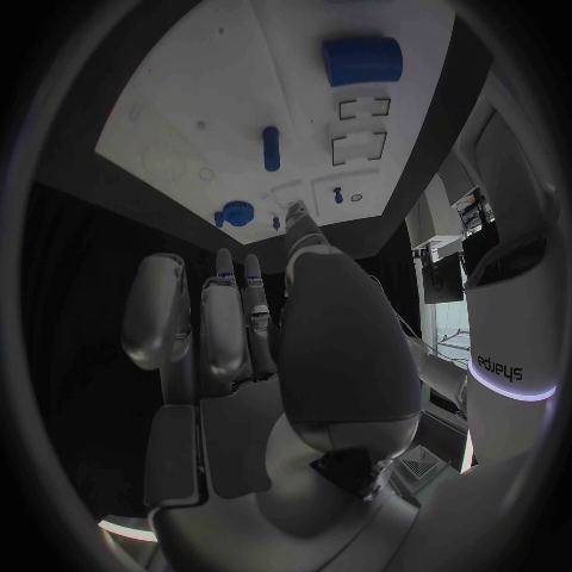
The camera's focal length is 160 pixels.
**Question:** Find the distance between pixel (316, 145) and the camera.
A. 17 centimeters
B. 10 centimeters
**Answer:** A

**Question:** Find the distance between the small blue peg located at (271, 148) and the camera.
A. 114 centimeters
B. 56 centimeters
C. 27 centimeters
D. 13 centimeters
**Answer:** D

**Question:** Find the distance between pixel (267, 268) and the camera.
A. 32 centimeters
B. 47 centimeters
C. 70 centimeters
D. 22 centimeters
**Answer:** C

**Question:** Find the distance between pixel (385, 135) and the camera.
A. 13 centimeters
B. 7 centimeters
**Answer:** A

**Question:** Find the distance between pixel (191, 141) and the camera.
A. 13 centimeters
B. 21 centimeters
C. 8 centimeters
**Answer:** A

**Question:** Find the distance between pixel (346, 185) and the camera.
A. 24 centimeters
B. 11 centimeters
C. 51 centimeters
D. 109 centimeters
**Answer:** A

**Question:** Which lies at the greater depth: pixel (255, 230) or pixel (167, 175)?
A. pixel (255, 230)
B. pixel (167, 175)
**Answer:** A

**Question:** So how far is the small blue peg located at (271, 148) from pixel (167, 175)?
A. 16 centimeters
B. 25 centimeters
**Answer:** A

